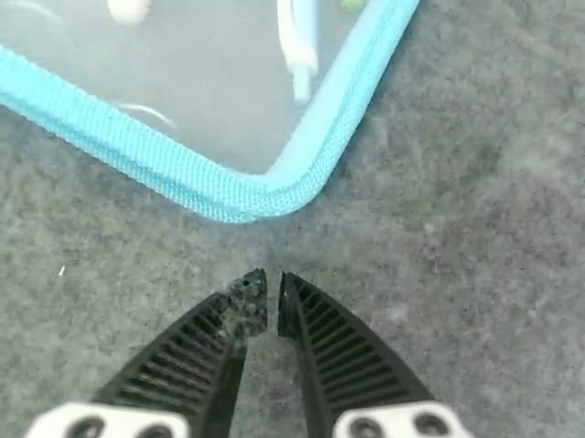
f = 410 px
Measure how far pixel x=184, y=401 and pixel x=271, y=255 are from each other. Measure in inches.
Approximately 2.4 in.
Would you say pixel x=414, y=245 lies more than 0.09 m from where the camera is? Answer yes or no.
Yes.
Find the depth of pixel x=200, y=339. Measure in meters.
Approximately 0.100 m.
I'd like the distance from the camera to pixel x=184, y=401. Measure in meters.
Approximately 0.083 m.
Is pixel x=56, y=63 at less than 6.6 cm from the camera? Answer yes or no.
No.
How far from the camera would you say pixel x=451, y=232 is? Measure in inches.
Approximately 5.7 in.
